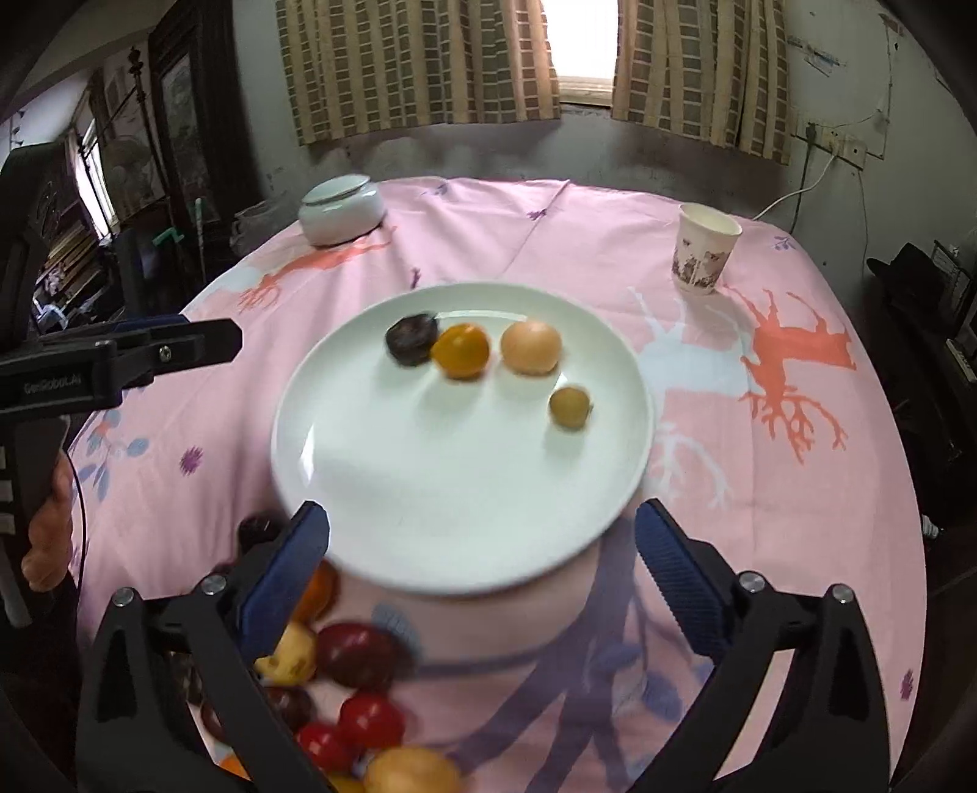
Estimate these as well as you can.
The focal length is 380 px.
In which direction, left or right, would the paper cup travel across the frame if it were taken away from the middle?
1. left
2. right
2. right
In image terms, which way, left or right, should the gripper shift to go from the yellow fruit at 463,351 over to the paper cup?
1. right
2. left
1. right
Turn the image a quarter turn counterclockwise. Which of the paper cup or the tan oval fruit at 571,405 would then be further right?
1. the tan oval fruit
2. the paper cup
1. the tan oval fruit
